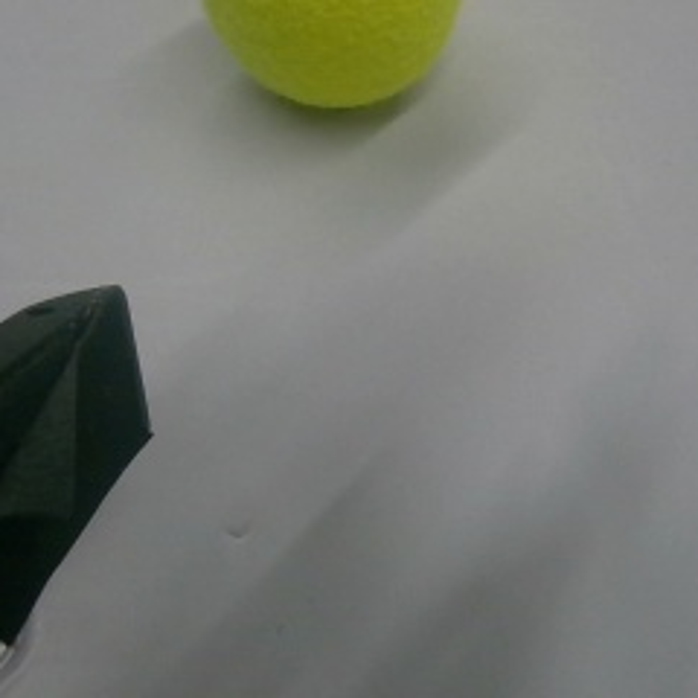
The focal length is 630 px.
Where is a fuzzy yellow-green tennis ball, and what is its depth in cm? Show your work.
Pixel: (335, 50)
Edge pixels: (234, 53), (437, 53)
Size in the image = 437 - 234 = 203 px
Real size: about 5.0 cm
Depth = focal length * real size / size in the image = 630 * 5.0 / 203 = 15.5 cm
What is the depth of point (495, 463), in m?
0.14
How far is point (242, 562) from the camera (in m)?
0.12
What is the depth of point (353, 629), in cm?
12.0
